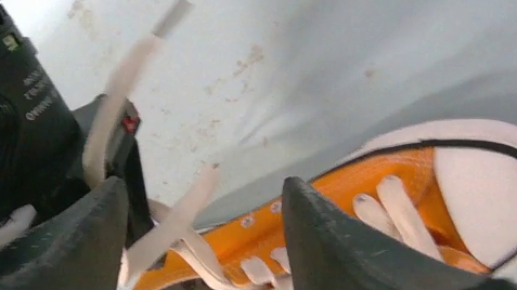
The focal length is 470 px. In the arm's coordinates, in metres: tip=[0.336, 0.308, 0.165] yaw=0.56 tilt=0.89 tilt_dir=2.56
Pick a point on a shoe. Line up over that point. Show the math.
Shoe: pixel (451, 183)
Spot straight below the gripper: (321, 135)
Gap right in the image ≈ 0.071 m
Gap up in the image ≈ -0.015 m
Image right, in the arm's axes = (cos(yaw), sin(yaw)) = (cos(0.56), sin(0.56)) = (0.847, 0.531)
Image up, in the arm's axes = (-sin(yaw), cos(yaw)) = (-0.531, 0.847)
Move = gap right × image right + gap up × image up = 0.071 × (0.847, 0.531) + (-0.015) × (-0.531, 0.847) = (0.068, 0.025) m
New position = tip + move = (0.336, 0.308) + (0.068, 0.025) = (0.404, 0.333) m
Distance to move = √(0.068² + 0.025²) = 0.072 m
Lined up before moving (within 0.02 m)? 0.072 ≥ 0.02, so no
